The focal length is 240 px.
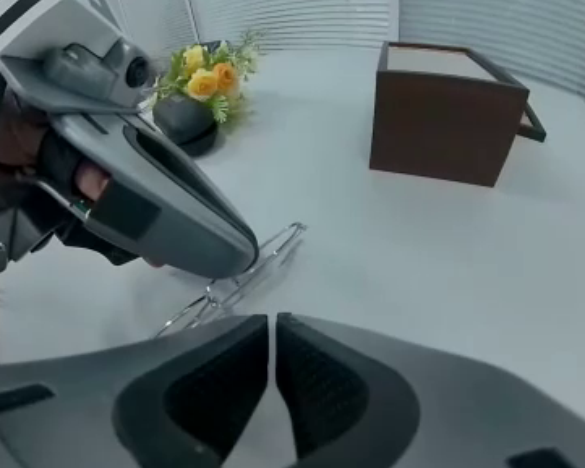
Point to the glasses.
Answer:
(217,293)

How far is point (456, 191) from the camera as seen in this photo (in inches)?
8.02

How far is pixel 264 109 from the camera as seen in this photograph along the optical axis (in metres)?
0.375

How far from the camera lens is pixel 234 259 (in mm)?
112

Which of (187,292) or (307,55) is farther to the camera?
(307,55)

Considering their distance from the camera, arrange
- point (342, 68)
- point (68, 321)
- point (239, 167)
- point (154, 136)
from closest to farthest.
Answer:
point (154, 136) → point (68, 321) → point (239, 167) → point (342, 68)

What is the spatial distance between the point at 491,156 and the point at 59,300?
0.404m

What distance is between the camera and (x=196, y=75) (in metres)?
0.269

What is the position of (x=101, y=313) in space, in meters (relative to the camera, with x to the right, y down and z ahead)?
(-0.147, 0.067, 0.159)

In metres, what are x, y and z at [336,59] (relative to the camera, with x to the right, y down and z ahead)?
(0.133, -0.488, 0.585)

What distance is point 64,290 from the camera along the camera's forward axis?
0.172 meters

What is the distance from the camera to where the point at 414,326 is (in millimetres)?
139

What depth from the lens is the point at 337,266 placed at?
0.567ft

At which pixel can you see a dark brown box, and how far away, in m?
(448, 114), 0.170 m

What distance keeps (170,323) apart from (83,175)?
116mm

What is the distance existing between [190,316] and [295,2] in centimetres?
103.9

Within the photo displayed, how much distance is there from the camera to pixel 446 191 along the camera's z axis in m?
0.205

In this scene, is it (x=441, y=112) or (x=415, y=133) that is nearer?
(x=441, y=112)

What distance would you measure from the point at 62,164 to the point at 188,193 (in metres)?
0.054
